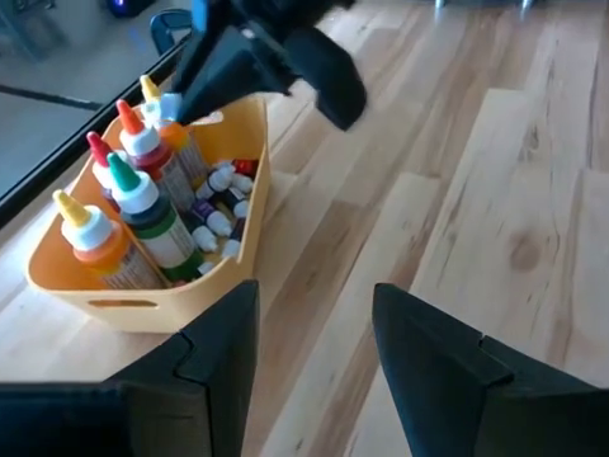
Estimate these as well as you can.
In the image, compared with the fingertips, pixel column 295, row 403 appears lower.
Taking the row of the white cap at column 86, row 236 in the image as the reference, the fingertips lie below it.
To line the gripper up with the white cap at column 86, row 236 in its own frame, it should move 136mm to the left and 34mm down.
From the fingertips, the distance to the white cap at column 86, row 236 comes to 202mm.
